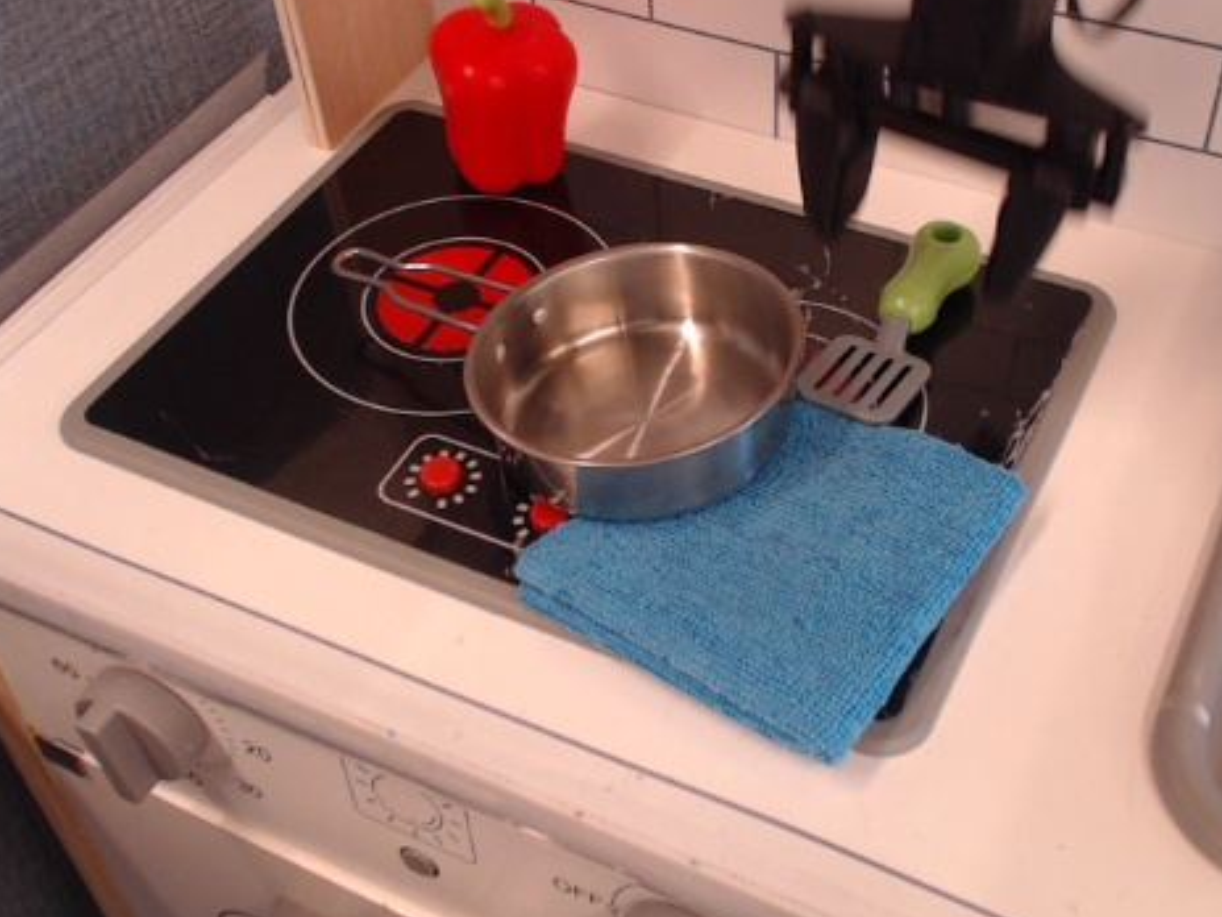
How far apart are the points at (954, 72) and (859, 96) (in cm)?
3.6
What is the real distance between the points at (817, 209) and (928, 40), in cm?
7.0
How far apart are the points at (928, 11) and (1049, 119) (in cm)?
4.3
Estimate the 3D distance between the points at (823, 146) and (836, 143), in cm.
0.5
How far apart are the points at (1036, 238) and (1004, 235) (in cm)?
0.9
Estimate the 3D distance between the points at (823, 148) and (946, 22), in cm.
5.8
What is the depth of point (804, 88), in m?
0.446
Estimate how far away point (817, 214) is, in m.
0.475
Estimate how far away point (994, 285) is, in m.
0.461
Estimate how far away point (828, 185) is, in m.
0.464
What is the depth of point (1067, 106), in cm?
42.4
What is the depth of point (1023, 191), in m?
0.432
